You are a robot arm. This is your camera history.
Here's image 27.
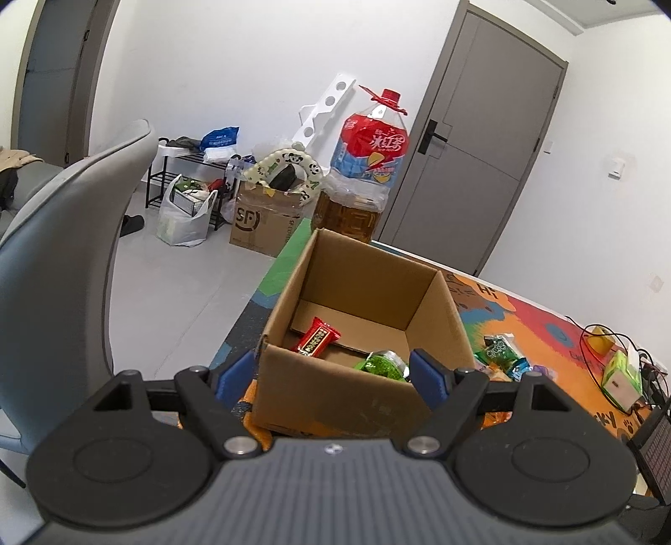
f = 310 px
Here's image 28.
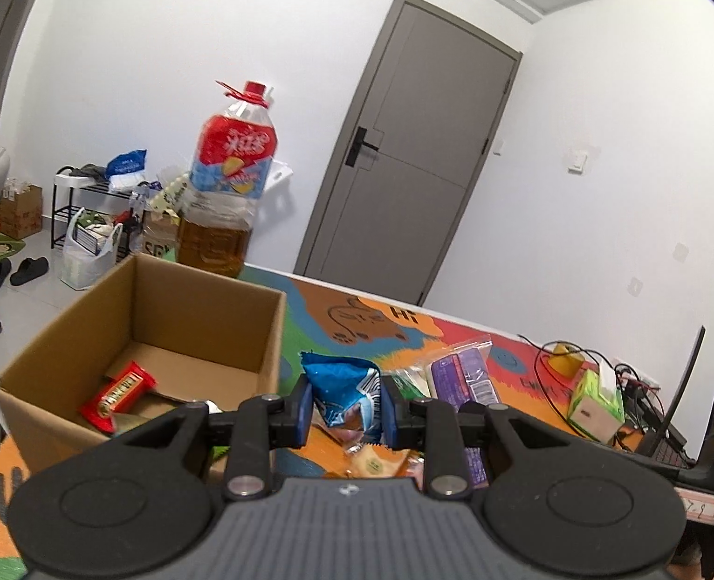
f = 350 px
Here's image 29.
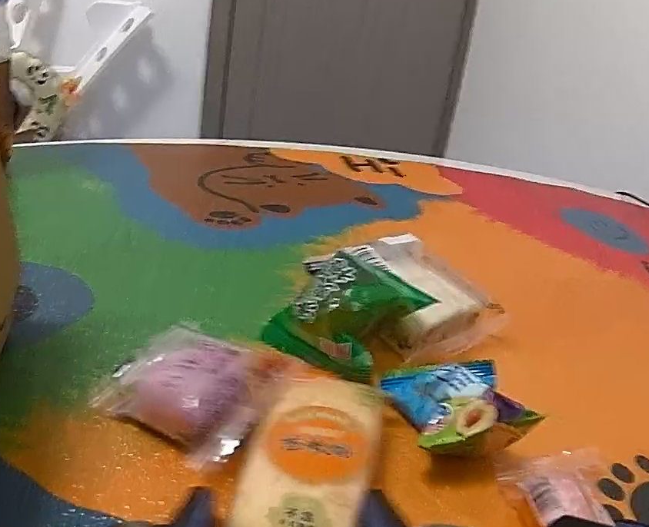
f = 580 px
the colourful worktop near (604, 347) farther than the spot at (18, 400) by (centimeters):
10
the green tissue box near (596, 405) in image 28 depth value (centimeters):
43
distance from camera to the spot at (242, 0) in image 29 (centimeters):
166
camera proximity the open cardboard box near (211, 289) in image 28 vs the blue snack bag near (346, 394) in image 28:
blue snack bag
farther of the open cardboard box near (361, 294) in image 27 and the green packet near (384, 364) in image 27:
open cardboard box
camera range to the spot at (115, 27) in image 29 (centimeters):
155
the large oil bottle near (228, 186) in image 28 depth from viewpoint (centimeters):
42
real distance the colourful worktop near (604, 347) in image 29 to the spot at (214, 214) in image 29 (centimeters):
24
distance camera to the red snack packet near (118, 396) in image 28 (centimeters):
21
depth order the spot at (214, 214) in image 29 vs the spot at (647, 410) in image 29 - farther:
spot at (214, 214) in image 29
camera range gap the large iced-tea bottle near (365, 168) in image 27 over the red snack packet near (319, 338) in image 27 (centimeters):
16
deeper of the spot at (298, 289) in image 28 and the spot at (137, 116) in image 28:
spot at (137, 116) in image 28
